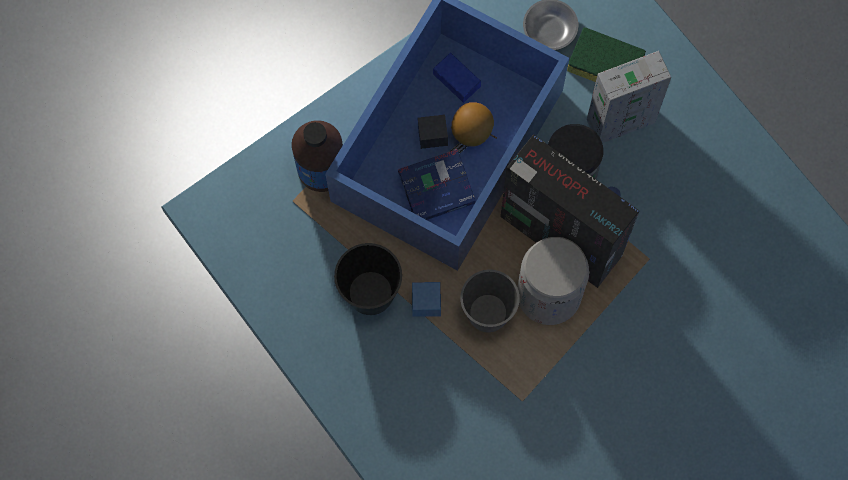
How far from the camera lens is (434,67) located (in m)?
2.388

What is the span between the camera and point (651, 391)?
228.8 centimetres

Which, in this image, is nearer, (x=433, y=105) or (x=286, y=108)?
(x=433, y=105)

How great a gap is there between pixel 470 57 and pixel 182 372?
1.043 m

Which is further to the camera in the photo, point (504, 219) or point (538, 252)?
point (504, 219)

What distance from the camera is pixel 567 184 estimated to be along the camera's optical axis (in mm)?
2144

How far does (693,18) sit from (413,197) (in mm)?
1233

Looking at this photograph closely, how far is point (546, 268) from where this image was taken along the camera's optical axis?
218.7cm

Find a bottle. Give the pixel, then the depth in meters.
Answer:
[315, 152], 2.253 meters

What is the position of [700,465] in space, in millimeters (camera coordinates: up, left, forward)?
(-296, -363, 2260)

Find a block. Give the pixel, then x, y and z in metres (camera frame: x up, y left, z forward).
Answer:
[432,131], at (0.148, -0.012, 2.350)

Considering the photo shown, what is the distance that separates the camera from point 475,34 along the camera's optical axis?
236.2 centimetres

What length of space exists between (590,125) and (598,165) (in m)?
0.136

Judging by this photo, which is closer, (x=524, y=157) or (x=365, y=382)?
(x=524, y=157)

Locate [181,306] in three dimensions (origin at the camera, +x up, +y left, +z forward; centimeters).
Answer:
(-12.4, 45.2, 321.1)

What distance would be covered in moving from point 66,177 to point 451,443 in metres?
1.300

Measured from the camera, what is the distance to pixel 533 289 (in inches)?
86.09

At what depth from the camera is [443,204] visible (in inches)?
91.50

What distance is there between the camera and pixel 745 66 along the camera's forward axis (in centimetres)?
333.8
